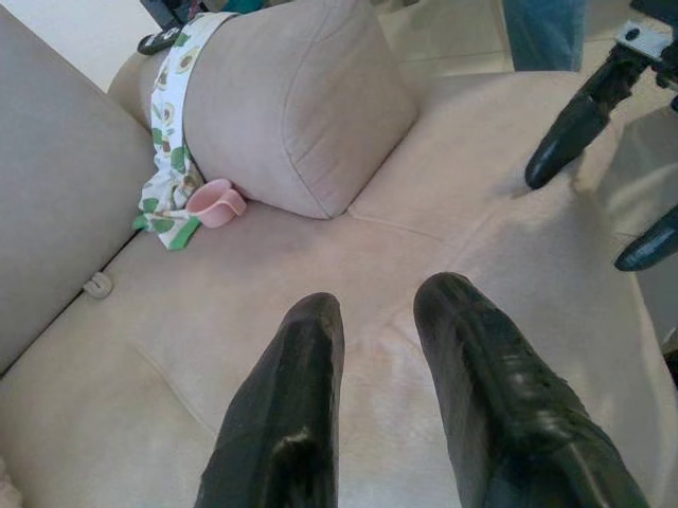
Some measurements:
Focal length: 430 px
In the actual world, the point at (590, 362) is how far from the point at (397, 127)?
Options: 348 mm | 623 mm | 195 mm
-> 348 mm
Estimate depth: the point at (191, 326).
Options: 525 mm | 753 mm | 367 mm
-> 525 mm
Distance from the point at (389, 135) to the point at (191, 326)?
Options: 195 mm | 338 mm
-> 338 mm
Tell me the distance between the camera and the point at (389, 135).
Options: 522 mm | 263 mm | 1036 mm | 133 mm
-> 522 mm
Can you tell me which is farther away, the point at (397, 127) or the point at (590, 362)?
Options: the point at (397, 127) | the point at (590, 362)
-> the point at (397, 127)
